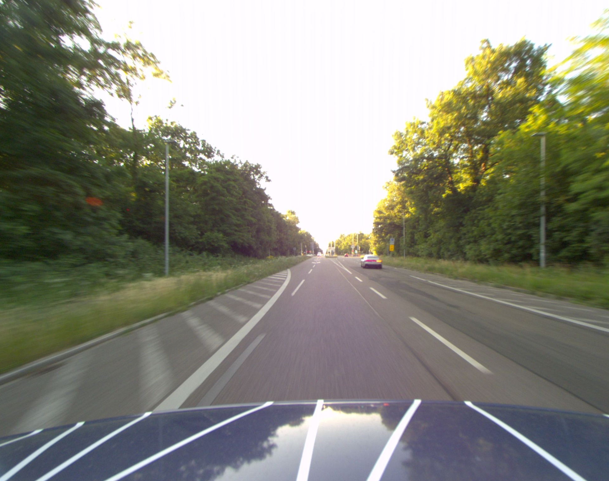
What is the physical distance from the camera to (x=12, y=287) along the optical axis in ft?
30.6

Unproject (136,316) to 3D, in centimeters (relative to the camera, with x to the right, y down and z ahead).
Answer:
(-403, 184, 708)

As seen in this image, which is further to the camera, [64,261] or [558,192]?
[558,192]

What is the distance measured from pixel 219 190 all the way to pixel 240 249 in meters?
15.3

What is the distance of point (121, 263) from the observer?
51.7 ft

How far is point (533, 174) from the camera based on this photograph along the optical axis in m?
18.0

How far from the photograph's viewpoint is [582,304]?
864 centimetres

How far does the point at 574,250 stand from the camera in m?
15.6

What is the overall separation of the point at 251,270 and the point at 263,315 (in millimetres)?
11440

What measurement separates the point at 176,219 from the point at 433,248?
29.7 metres

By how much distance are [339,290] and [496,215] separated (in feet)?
57.4

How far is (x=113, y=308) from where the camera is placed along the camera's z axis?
7257 millimetres

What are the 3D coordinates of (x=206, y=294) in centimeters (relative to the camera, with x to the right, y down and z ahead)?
(-381, 213, 1137)

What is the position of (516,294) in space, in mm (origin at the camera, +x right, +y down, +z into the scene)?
(9023, 2294, 11576)

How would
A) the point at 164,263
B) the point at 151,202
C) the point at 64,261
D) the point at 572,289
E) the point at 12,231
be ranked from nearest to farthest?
the point at 572,289 < the point at 12,231 < the point at 64,261 < the point at 164,263 < the point at 151,202

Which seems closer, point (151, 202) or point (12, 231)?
point (12, 231)

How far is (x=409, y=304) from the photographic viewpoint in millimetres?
8832

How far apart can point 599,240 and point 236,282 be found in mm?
18666

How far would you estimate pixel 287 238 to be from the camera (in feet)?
256

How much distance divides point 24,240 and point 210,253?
16.7 meters

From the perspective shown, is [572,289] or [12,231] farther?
[12,231]

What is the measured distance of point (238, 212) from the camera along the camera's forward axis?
119 feet

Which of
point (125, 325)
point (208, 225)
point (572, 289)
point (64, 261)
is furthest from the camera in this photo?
point (208, 225)
